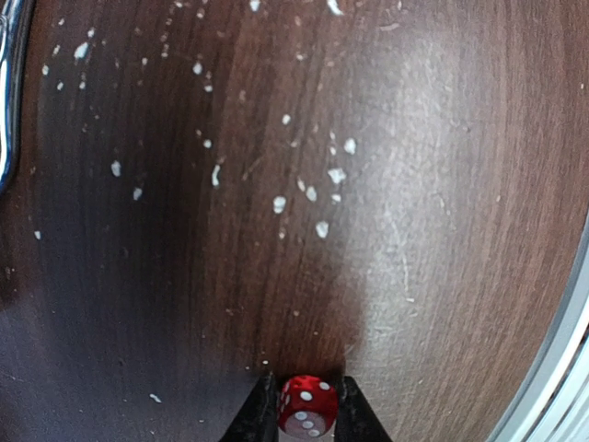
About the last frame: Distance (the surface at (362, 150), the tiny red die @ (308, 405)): 75 mm
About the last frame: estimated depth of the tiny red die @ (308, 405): 83 mm
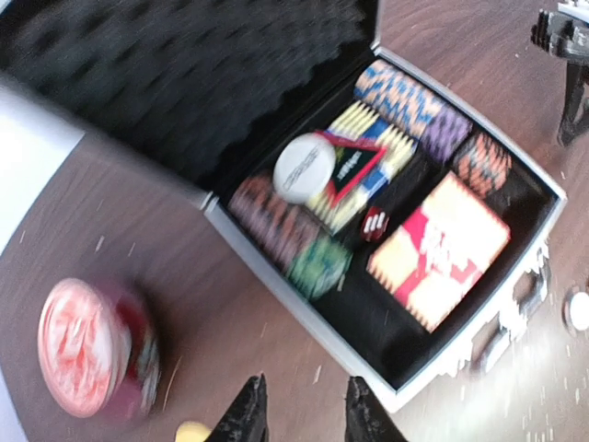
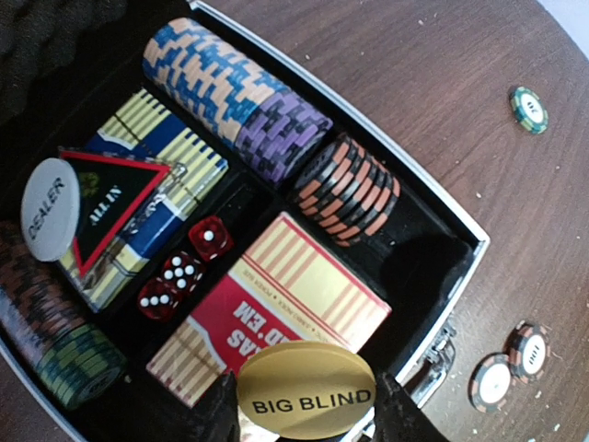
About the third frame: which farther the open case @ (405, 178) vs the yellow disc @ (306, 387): the open case
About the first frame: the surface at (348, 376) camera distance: 90 mm
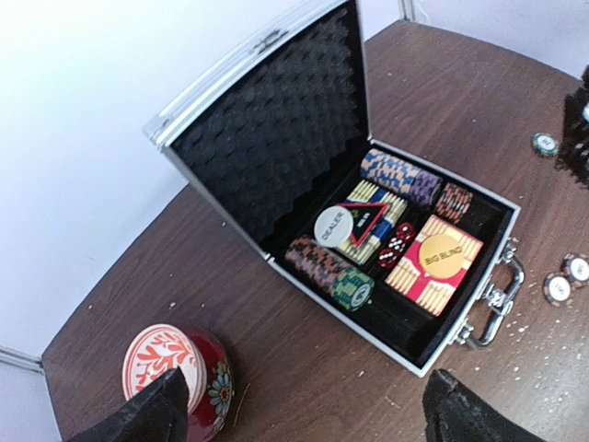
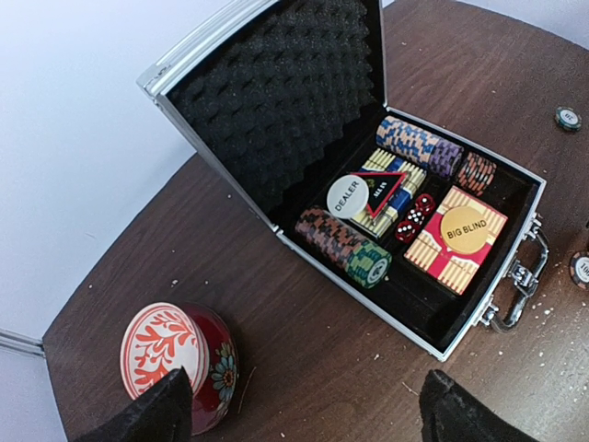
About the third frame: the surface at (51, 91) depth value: 107 mm
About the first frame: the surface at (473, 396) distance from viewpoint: 105 mm
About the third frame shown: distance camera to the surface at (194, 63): 117 mm
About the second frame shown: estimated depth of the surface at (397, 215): 227 mm
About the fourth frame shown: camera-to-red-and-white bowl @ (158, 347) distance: 327 mm
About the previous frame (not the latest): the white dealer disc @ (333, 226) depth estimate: 339 mm
